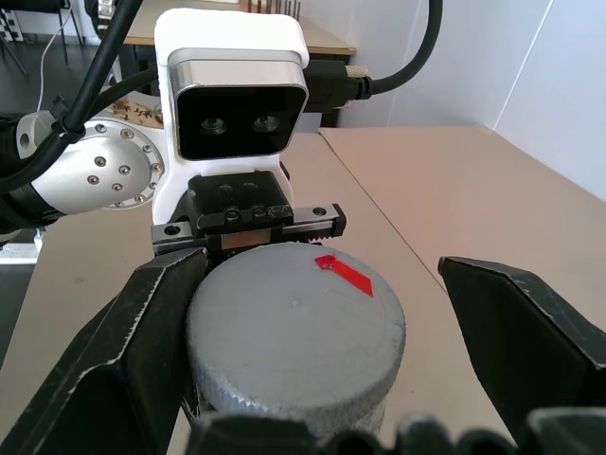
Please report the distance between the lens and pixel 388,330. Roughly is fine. 8 cm
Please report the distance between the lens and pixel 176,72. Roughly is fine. 10 cm
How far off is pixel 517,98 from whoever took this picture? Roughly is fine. 75 cm
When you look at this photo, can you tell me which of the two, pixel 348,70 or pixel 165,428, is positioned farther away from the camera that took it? pixel 348,70
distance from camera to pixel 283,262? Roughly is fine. 10 cm
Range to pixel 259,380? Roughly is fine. 7 cm
